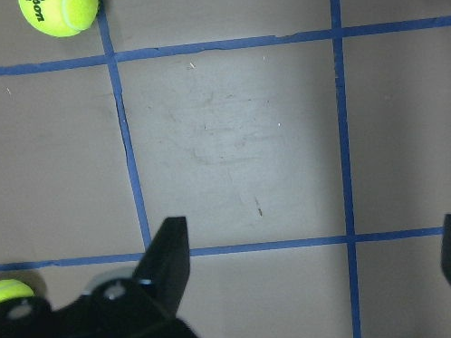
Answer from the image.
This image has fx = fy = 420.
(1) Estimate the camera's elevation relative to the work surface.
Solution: The camera is at 45 cm.
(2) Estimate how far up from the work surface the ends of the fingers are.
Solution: The tips are 30 cm up.
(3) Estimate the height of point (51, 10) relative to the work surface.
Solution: Its height is 6 cm.
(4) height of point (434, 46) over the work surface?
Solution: It's 0 cm up.
